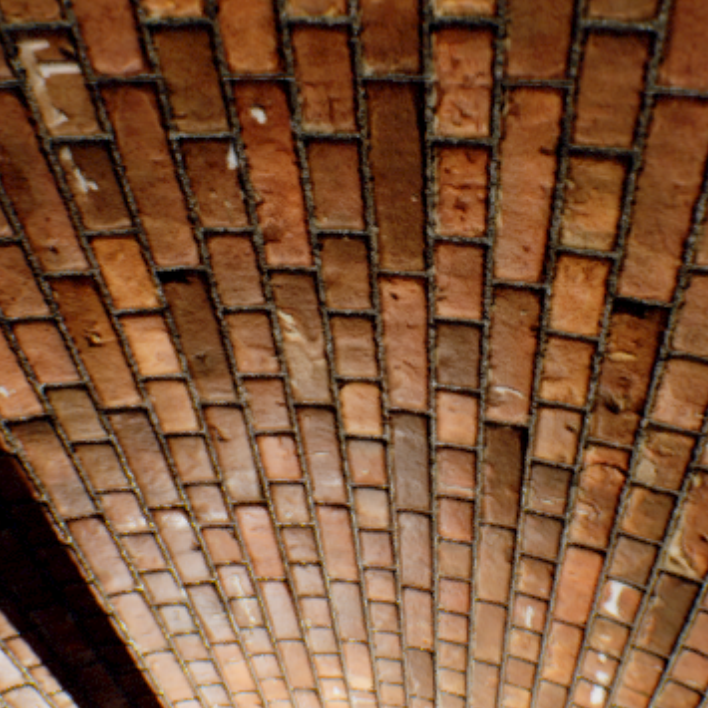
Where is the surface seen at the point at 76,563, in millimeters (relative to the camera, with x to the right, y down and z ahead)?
(-647, 487, 1624)

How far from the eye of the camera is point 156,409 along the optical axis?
1312 mm

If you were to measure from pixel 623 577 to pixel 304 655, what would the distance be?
1.03 m

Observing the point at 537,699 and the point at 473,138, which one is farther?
the point at 537,699

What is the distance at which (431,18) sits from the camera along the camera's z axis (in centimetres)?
76

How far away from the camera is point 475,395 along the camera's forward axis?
3.78 feet

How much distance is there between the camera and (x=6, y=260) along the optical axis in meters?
1.08

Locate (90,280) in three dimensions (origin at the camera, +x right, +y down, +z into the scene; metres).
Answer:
(-0.44, -0.13, 1.11)

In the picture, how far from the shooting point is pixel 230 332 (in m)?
1.17

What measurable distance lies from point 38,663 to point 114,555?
495 millimetres

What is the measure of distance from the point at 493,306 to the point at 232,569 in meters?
1.05

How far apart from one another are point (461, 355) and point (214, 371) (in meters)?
0.47

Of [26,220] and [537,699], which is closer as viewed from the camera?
[26,220]

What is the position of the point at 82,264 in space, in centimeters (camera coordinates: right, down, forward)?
(-44, -15, 109)

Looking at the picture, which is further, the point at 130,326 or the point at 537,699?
the point at 537,699

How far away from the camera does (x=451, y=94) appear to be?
2.66 feet

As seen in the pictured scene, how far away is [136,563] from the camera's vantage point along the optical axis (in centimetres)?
165

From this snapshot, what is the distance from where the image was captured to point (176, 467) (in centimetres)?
143

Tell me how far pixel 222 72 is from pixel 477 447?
80 cm

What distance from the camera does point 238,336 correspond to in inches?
46.2

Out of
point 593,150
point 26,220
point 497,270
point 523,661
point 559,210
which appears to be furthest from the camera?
point 523,661

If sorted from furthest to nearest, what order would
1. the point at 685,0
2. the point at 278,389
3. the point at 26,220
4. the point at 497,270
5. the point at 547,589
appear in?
the point at 547,589 → the point at 278,389 → the point at 26,220 → the point at 497,270 → the point at 685,0

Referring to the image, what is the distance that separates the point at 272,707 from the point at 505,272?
1844 millimetres
